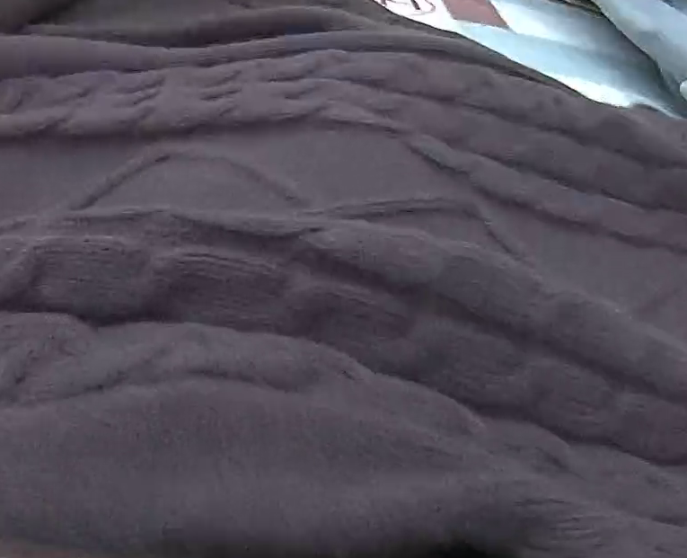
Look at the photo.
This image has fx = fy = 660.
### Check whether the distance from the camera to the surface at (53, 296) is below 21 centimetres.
yes

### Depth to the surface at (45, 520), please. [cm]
around 9.9 centimetres

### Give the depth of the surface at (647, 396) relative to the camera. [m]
around 0.139 metres

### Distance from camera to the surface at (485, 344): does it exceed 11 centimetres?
yes

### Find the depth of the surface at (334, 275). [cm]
around 14.1 centimetres

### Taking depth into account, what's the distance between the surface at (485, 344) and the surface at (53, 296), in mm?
around 91 millimetres

